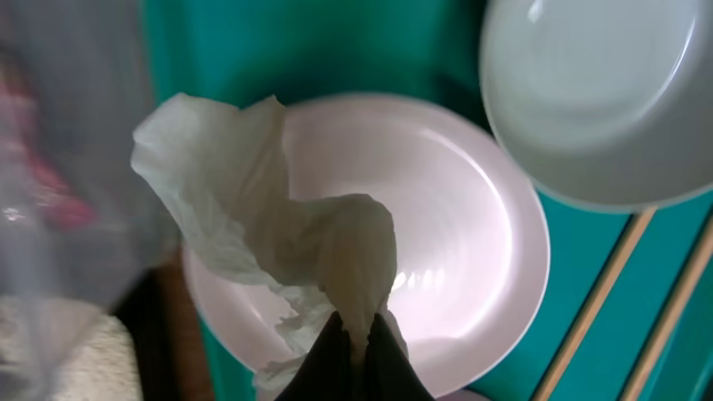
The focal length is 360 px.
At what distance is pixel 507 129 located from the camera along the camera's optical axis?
0.14 meters

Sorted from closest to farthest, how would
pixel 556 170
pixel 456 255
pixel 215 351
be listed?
pixel 556 170 → pixel 456 255 → pixel 215 351

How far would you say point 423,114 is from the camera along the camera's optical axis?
0.15 m

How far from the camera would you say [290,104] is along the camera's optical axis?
0.556 feet

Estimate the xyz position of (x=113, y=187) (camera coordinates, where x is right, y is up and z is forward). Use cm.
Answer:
(-12.7, 0.7, 18.6)

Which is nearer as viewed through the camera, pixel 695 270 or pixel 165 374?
pixel 695 270

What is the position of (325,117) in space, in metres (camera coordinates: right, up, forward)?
(-0.014, 0.036, 0.154)

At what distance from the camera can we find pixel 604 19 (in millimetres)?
146

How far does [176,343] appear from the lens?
0.762ft

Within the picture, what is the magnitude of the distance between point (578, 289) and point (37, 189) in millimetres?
297

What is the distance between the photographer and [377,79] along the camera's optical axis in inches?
6.48

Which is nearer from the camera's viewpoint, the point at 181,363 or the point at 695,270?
the point at 695,270

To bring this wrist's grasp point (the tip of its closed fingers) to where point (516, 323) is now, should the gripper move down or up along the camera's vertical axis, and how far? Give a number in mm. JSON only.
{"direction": "down", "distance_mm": 31}

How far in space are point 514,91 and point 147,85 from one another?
0.16 m

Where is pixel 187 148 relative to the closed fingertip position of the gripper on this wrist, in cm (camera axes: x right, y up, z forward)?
(-4.8, 4.9, 0.9)

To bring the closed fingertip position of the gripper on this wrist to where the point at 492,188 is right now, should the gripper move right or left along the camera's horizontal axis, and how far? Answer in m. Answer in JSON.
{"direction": "right", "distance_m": 0.063}

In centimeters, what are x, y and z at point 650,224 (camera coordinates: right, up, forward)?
(15.1, -1.2, 18.5)

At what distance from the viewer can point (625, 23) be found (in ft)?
0.48

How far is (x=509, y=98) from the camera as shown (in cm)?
15.1

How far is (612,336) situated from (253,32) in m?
0.26

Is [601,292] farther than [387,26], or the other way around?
[601,292]

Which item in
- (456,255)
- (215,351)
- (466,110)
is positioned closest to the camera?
(466,110)

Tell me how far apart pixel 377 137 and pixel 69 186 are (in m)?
0.16

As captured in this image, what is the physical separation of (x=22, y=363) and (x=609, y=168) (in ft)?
1.18

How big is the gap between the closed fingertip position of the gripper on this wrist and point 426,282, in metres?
0.11

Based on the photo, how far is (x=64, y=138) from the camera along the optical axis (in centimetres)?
17.6

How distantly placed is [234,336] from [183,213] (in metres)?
0.12
